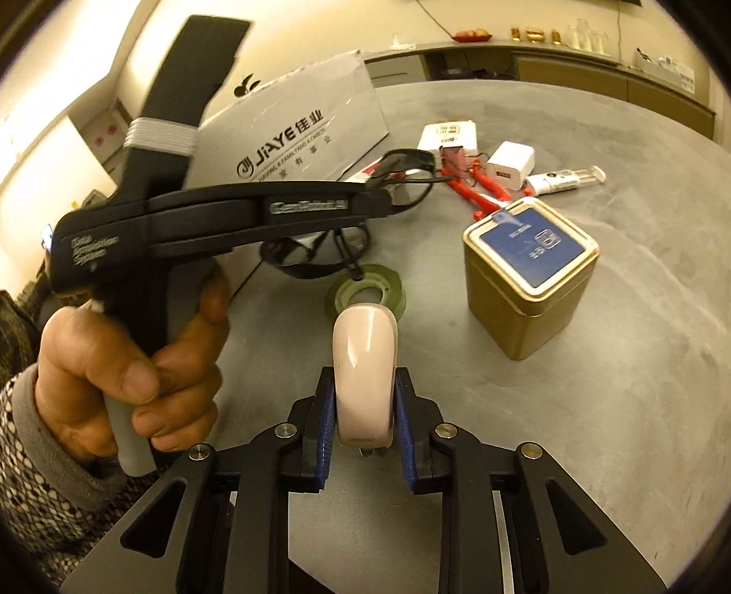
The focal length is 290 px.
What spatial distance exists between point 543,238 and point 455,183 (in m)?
0.13

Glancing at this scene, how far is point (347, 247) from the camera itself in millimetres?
158

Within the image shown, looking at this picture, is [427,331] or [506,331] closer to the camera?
[506,331]

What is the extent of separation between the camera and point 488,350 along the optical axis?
136 mm

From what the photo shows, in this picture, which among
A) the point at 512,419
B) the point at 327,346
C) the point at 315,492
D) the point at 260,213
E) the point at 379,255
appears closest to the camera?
the point at 315,492

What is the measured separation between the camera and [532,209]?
114mm

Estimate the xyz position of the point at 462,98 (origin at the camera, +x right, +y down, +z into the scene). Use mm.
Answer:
(156, -317, 357)

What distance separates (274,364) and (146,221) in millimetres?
129

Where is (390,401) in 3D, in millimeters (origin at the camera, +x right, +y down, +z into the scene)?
(10, 41, 106)

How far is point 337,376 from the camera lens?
0.351ft

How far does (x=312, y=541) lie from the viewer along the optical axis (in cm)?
10.2

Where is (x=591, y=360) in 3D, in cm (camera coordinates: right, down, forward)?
(11.7, 3.2, 11.0)

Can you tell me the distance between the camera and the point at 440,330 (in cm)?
15.2

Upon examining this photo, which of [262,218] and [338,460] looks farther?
[338,460]

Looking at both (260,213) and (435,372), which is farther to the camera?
(435,372)

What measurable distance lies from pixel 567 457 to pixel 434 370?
0.08m

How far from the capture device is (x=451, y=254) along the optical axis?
0.18 meters

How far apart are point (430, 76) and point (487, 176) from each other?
1515mm

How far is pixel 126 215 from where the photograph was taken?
0.06 meters

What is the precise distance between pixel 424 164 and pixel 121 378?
22.1 centimetres

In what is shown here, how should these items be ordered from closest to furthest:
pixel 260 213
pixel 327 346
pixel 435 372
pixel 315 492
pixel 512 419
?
pixel 315 492
pixel 260 213
pixel 512 419
pixel 435 372
pixel 327 346

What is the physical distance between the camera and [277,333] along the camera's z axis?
0.622 feet

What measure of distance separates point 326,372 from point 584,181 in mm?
245
